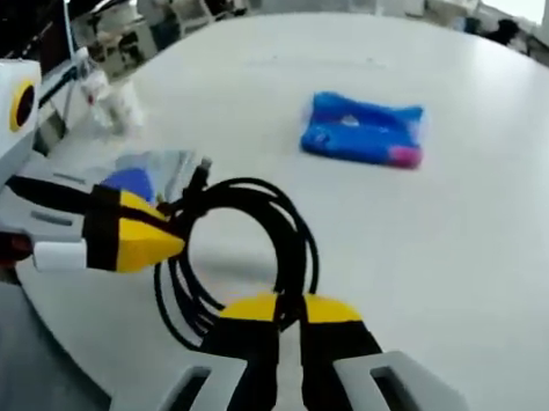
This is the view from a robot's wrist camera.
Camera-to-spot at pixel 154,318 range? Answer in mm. about 176mm
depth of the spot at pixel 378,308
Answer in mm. about 158mm
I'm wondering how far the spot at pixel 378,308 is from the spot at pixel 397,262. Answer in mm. about 42mm
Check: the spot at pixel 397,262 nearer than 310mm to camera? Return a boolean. true
